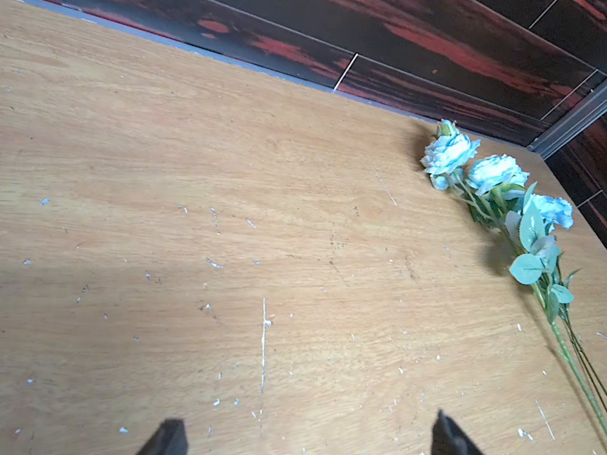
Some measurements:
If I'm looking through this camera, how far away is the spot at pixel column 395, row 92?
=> 21.6 inches
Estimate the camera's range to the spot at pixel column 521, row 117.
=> 26.9 inches
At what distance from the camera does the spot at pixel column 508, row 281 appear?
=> 17.5 inches
